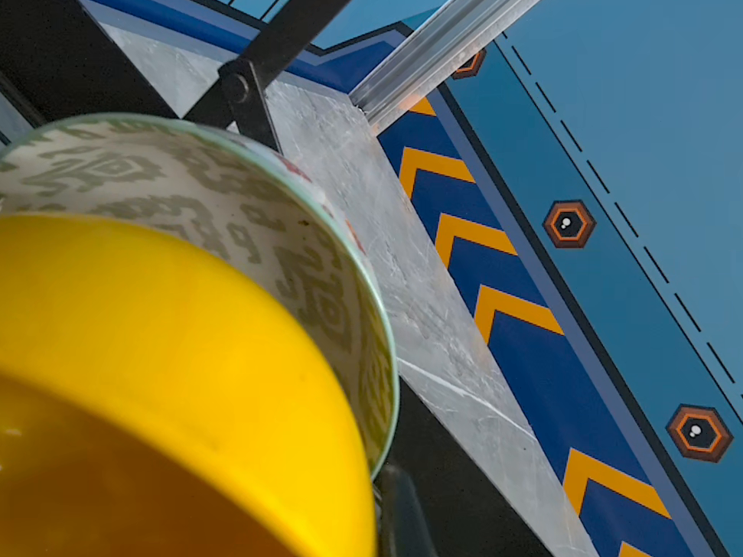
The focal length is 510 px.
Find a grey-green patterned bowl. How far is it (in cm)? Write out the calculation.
Pixel: (174, 176)
Edge pixels: (33, 131), (395, 357)
Apparent span = √((395 − 33)² + (357 − 131)²) = 427 px
Real span ≈ 9.5 cm
Depth = focal length × real span ÷ apparent span = 510 × 9.5 ÷ 427 = 11.3 cm
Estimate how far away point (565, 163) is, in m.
0.502
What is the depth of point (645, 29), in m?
0.470
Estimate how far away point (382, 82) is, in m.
0.568
